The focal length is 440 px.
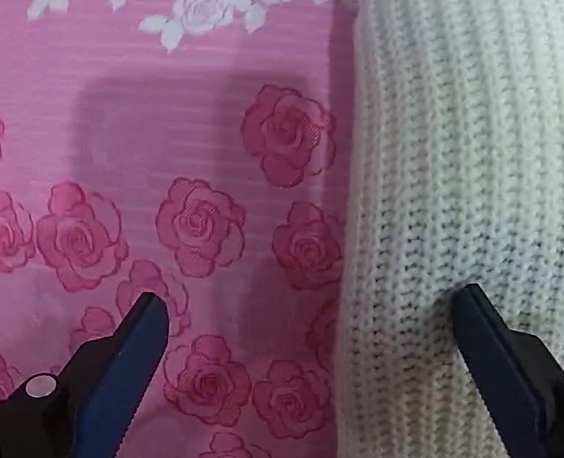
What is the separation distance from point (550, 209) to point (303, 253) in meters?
0.089

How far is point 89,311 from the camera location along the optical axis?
0.156m

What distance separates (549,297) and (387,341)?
0.049m

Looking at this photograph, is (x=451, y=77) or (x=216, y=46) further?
(x=216, y=46)

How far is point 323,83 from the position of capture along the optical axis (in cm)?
16.8

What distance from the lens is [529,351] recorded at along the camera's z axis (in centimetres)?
8.3

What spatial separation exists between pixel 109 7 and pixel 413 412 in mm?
187

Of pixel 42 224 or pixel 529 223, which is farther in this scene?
pixel 42 224

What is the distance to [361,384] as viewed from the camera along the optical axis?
0.121 metres

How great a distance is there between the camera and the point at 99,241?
158 mm

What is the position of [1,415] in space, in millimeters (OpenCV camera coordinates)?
(-52, 36, 65)

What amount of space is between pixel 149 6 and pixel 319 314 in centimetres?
14.2

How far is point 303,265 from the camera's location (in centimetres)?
16.5

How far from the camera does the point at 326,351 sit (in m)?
0.164

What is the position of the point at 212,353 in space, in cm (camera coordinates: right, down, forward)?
(-2.6, 4.7, 16.0)

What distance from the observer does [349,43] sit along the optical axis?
170mm

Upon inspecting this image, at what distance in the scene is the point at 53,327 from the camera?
154mm

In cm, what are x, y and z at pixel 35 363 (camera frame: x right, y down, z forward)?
(-9.8, 5.6, 15.2)

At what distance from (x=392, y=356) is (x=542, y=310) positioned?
46 mm

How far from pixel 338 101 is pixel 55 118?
0.375 ft
